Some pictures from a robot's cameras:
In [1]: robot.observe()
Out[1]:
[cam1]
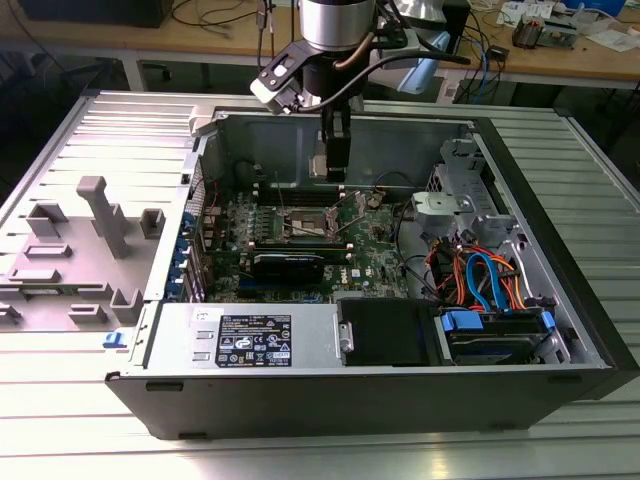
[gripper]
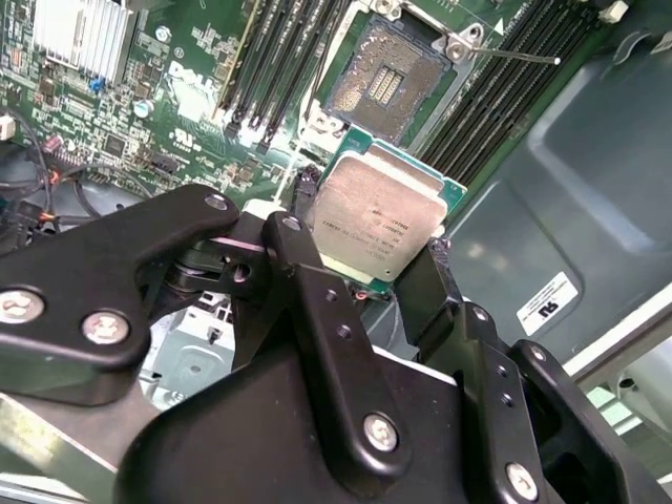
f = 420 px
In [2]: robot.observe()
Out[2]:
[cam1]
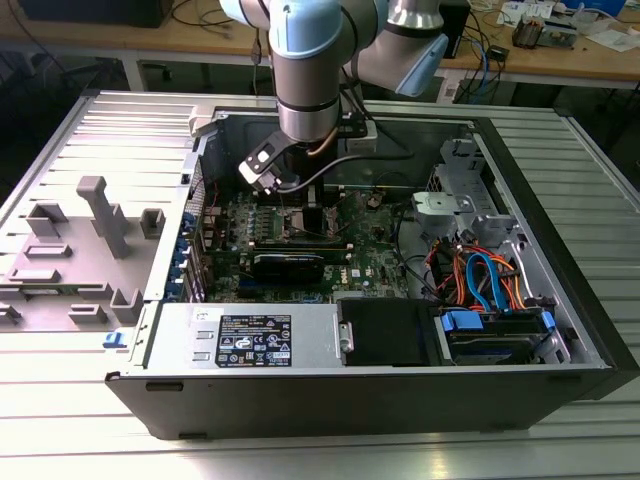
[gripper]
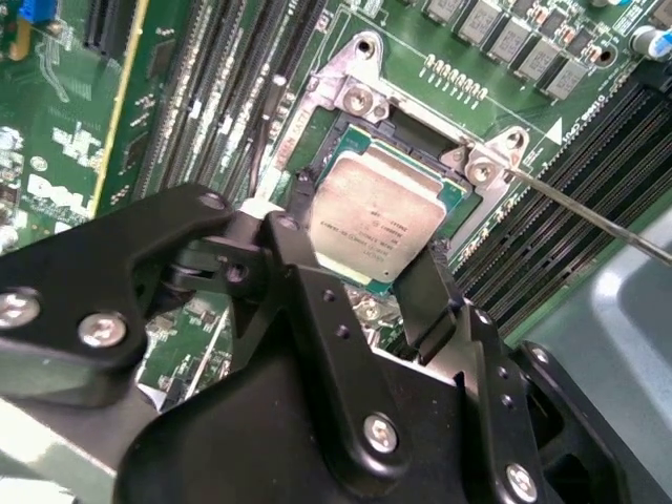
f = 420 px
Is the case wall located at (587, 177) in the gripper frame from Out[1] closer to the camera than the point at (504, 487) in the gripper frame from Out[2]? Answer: no
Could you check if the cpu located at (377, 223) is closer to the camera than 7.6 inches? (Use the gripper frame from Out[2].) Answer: yes
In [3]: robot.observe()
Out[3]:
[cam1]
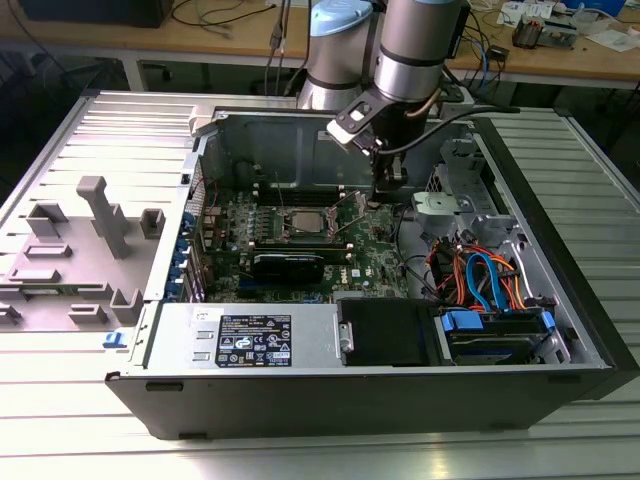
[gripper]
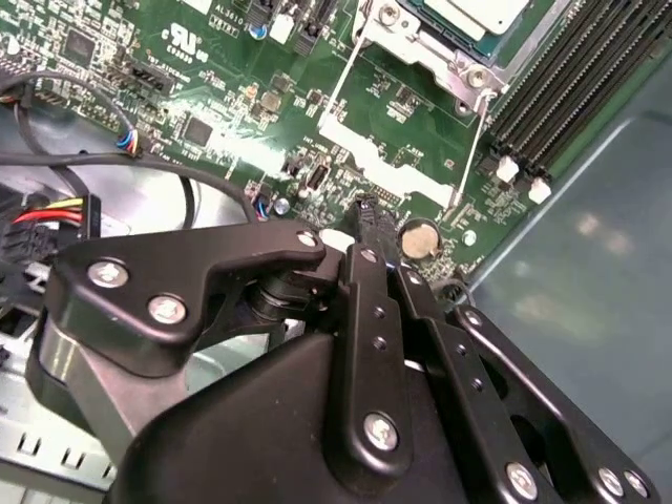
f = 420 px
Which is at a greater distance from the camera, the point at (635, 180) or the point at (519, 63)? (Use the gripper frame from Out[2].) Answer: the point at (635, 180)
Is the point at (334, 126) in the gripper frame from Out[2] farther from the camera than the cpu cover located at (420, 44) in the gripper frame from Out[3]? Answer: no
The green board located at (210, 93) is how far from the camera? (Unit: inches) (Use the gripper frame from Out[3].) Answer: 7.4 inches
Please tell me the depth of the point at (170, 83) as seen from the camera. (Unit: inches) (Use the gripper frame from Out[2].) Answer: 4.9 inches
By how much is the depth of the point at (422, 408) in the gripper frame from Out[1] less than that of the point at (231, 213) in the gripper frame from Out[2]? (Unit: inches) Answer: 1.1 inches
